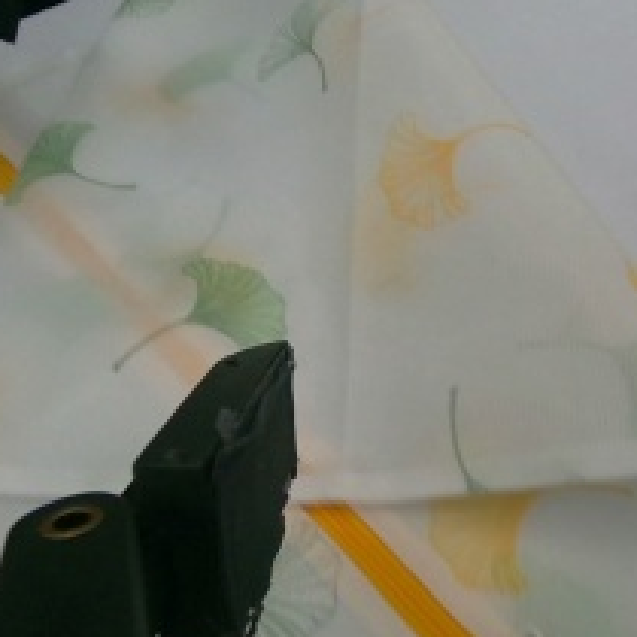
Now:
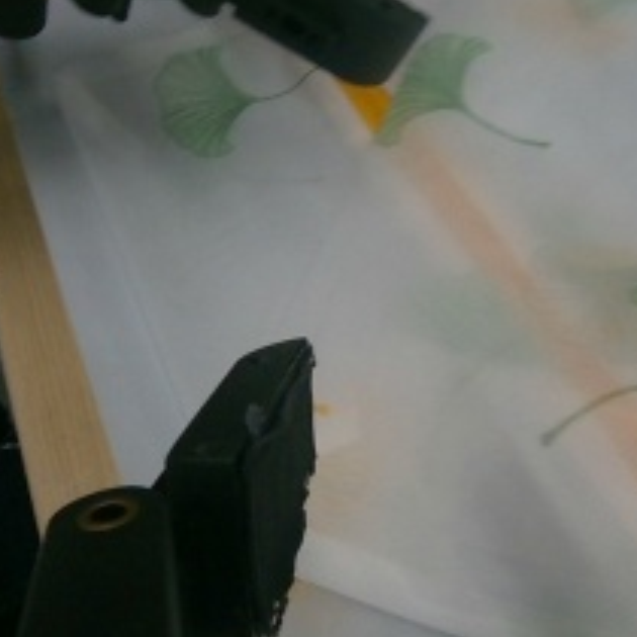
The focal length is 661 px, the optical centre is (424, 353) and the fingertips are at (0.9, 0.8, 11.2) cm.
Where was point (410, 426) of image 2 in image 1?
[22, 380]
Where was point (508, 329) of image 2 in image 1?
[97, 306]
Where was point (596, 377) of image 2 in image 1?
[153, 322]
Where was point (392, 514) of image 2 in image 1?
[6, 436]
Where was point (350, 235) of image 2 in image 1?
out of view
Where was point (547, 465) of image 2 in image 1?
[119, 385]
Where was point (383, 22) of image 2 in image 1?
out of view
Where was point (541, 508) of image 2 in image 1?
[113, 410]
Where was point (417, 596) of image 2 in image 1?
[18, 481]
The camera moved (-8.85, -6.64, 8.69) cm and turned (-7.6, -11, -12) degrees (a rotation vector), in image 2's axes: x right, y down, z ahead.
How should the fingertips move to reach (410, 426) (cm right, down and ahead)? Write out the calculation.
Match in image 1: (22, 380)
Lens distortion: small
Corrected for the turn = (22, 380) rotated by (7.6, 11, 12) degrees = (187, 229)
Disparity in x = 187 - 410 = -223 px
Pixels from centre = 187 - 424 = -237 px
Depth = (focal length * move right - pixels from centre * move ahead) / disparity = (661 * (-8.85) - (-237) * 8.69) / (-223) = (-5849.85 - (-2059.53)) / (-223) = -3790.32 / (-223) = 17.0 cm
Right of the camera = (x - centre x) * depth / focal length = (410 - 424) * 17.0 / 661 = -0.4 cm
Down from the camera = (y - centre y) * depth / focal length = (426 - 353) * 17.0 / 661 = 1.9 cm
Offset = (right, down, depth) - fingertips = (-0.4, 1.9, 17.0) - (0.9, 0.8, 11.2) = (-1.3, 1.1, 5.8) cm
If I closed now, would that point be between the fingertips? no
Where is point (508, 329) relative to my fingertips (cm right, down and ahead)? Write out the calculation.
Match in image 1: (97, 306)
Lens distortion: small
Corrected for the turn = (97, 306) rotated by (7.6, 11, 12) degrees = (261, 172)
Disparity in x = 261 - 508 = -247 px
Pixels from centre = 261 - 424 = -163 px
Depth = (focal length * move right - pixels from centre * move ahead) / disparity = (661 * (-8.85) - (-163) * 8.69) / (-247) = (-5849.85 - (-1416.47)) / (-247) = -4433.38 / (-247) = 17.9 cm
Right of the camera = (x - centre x) * depth / focal length = (508 - 424) * 17.9 / 661 = 2.3 cm
Down from the camera = (y - centre y) * depth / focal length = (329 - 353) * 17.9 / 661 = -0.6 cm
Offset = (right, down, depth) - fingertips = (2.3, -0.6, 17.9) - (0.9, 0.8, 11.2) = (1.4, -1.4, 6.7) cm
If I closed now, would that point be between the fingertips? no
